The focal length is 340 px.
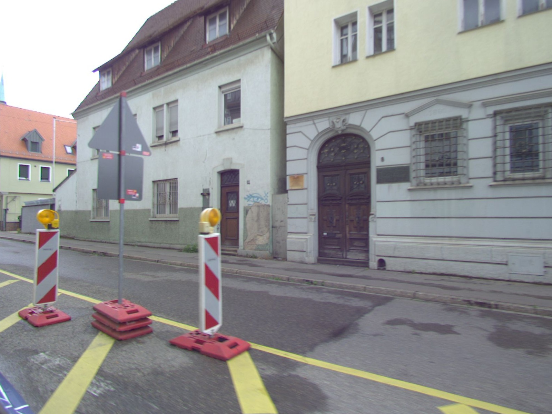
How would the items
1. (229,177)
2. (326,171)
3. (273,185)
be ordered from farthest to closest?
(229,177) → (273,185) → (326,171)

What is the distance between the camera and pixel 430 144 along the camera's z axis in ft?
28.1

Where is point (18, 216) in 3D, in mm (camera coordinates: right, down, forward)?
(-24612, 865, 32248)

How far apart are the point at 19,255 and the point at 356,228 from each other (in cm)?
1211

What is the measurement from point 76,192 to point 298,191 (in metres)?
14.8

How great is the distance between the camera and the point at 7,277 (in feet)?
25.5

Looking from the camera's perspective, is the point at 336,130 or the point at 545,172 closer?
the point at 545,172

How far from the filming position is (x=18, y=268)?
30.2 ft

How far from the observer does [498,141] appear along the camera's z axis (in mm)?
7754

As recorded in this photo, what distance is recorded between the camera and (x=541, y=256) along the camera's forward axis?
23.5 ft

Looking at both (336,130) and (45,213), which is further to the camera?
(45,213)

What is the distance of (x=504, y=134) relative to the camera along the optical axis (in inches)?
304

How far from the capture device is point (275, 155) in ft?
37.4

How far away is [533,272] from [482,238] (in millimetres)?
1109

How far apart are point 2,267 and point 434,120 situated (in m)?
11.9

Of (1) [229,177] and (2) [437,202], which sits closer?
(2) [437,202]

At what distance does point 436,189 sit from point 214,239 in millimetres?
7517

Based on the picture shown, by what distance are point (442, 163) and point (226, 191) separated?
23.3 ft

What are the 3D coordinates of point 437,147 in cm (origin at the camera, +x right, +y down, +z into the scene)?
(392, -141, 846)

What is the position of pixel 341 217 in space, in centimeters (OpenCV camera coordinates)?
(191, 28, 1012)

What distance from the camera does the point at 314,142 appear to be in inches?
409

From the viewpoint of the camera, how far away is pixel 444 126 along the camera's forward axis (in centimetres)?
856

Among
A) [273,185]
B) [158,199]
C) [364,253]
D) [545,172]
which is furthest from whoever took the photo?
[158,199]
